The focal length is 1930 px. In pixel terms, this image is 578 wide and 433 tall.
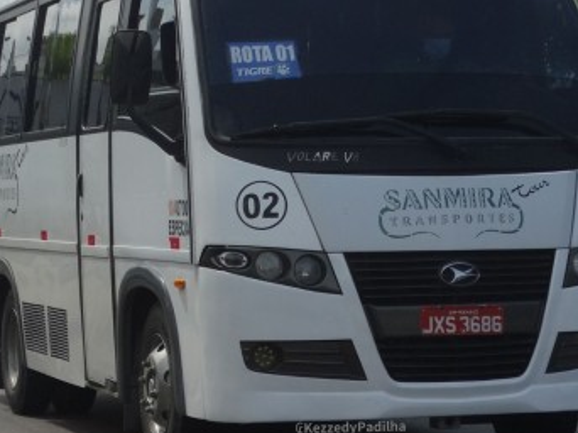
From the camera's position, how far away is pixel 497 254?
9.32 m

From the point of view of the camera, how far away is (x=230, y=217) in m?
9.23

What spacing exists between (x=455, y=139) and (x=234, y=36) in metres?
1.24

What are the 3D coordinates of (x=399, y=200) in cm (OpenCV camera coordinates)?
(53, -8, 925)

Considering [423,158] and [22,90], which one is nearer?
[423,158]

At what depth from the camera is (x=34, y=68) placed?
13167 mm

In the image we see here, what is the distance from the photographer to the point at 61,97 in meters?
12.2

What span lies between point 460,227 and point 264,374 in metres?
1.18

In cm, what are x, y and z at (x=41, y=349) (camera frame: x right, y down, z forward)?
(-164, 88, 1286)

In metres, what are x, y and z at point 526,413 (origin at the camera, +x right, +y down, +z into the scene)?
(1.16, 0.96, 9.45)

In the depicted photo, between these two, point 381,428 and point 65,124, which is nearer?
point 381,428

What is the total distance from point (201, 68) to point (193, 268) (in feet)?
3.28

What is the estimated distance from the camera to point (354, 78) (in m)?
9.56

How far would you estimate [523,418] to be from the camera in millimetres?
10398

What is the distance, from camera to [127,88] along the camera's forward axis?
9.85 meters

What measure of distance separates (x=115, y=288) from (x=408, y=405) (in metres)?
2.29

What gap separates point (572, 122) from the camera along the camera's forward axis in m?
9.80

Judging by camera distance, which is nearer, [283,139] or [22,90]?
[283,139]

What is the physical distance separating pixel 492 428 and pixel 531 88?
3068mm

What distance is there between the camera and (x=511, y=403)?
9293mm

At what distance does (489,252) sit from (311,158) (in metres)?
0.97
